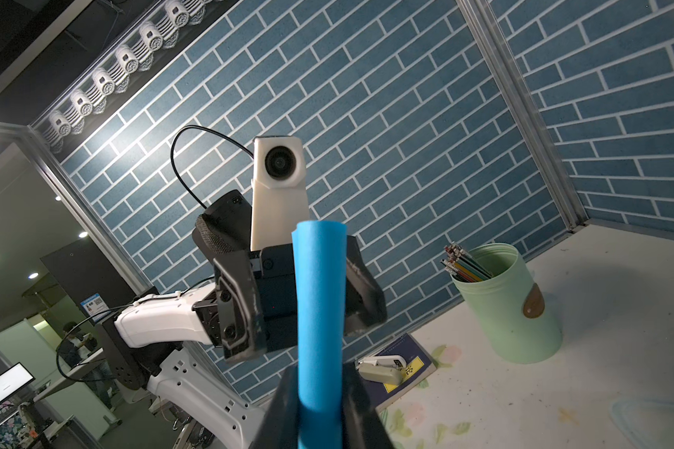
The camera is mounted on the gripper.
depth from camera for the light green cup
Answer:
15.7 inches
